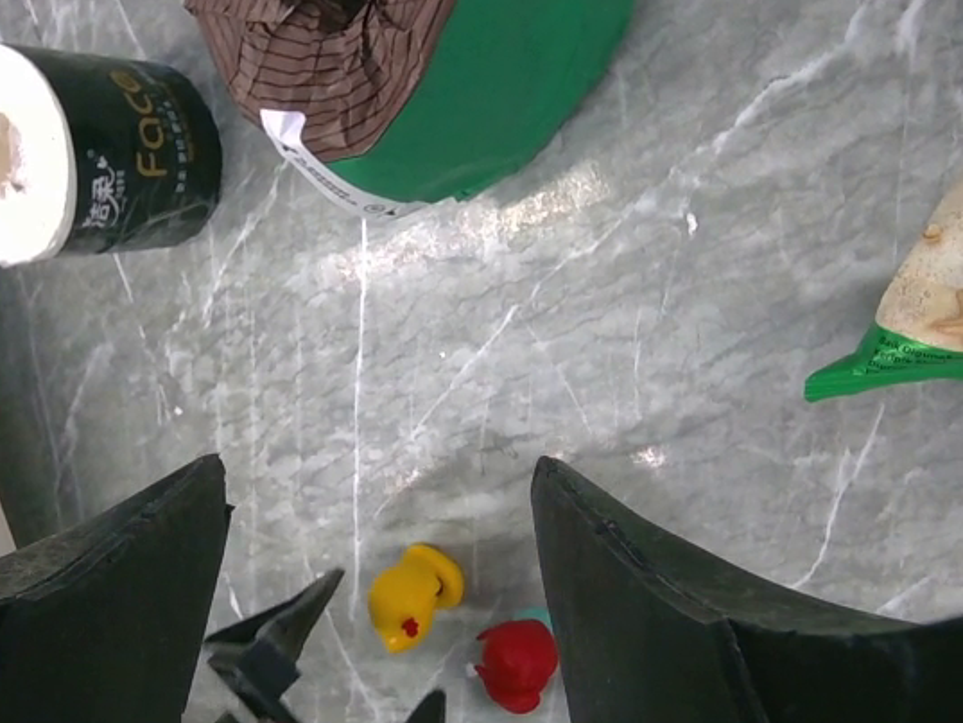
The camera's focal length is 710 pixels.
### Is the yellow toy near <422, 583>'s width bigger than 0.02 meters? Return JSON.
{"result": true}

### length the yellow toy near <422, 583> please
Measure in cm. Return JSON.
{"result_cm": 5.4}

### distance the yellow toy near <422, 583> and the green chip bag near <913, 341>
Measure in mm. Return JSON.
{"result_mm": 235}

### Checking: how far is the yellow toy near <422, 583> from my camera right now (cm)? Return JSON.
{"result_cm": 35.4}

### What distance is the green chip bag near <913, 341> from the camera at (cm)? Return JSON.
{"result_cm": 20.0}

